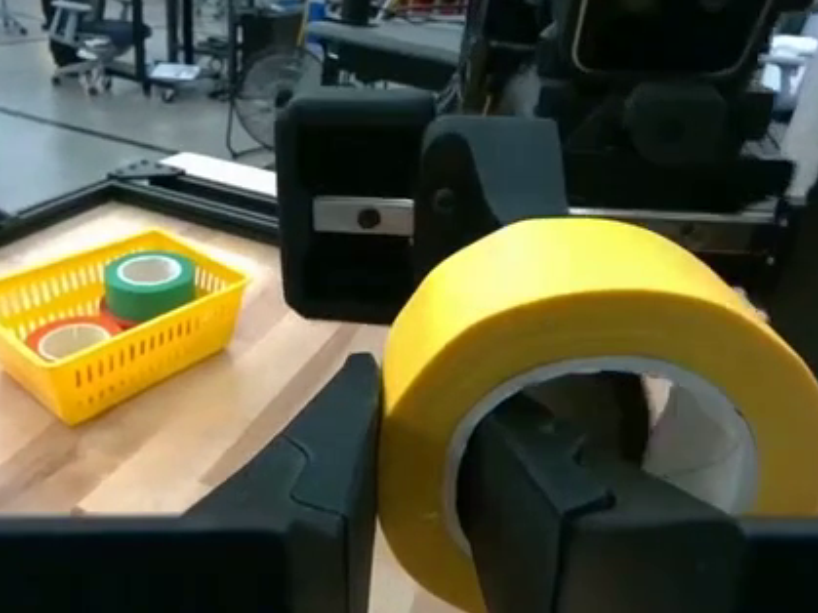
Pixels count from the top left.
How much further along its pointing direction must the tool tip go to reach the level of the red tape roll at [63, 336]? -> About 27.9 centimetres.
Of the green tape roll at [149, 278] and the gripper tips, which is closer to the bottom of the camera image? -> The gripper tips.
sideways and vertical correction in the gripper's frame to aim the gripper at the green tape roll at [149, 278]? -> Left by 15.5 centimetres, then down by 9.5 centimetres.
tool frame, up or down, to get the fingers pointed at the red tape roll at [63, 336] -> Down.
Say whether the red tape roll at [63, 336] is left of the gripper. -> Yes.
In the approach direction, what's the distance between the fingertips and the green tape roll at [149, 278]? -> About 31.3 centimetres.
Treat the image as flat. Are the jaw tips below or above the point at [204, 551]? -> Above.
